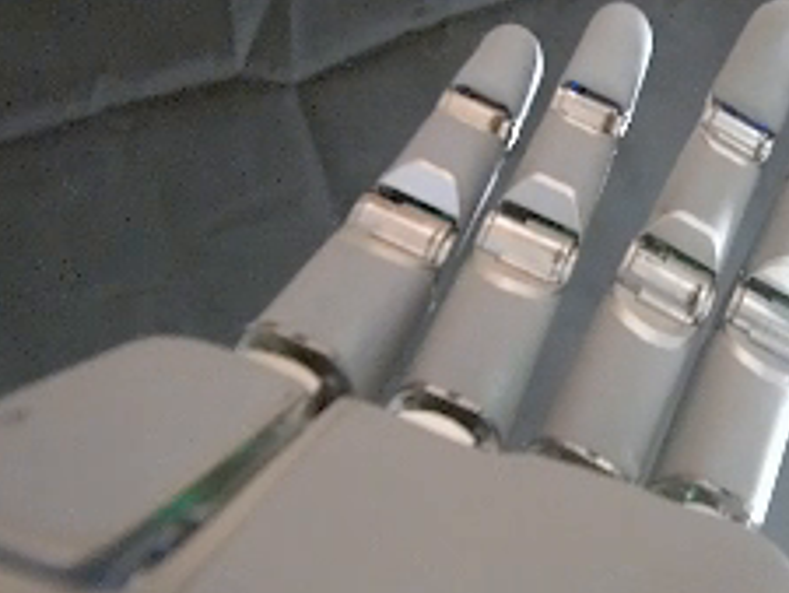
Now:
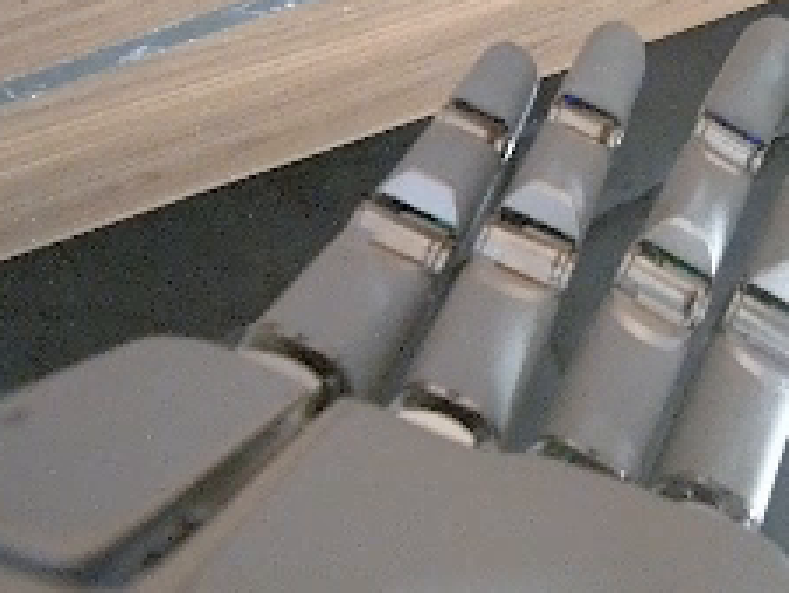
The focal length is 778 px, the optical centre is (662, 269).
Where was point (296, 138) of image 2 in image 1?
out of view
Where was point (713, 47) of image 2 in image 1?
out of view
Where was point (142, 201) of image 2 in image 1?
out of view
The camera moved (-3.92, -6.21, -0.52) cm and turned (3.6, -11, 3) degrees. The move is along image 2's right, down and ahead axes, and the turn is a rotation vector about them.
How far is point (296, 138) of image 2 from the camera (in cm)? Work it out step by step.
Match in image 1: out of view, so can't triangulate
Estimated depth ≈ 46.2 cm
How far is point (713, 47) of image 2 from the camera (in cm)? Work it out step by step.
Match in image 1: out of view, so can't triangulate
Estimated depth ≈ 53.2 cm
